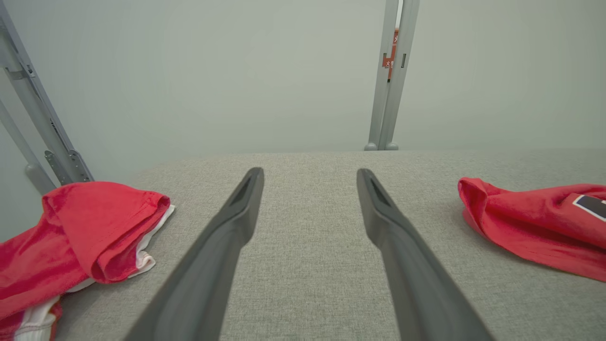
depth from camera for the surface at [86, 177]
31.1 in

depth from camera for the surface at [215, 56]
23.5 in

depth from camera for the surface at [334, 305]
7.2 in

depth from camera for the surface at [265, 143]
28.5 in

depth from camera for the surface at [167, 149]
28.9 in

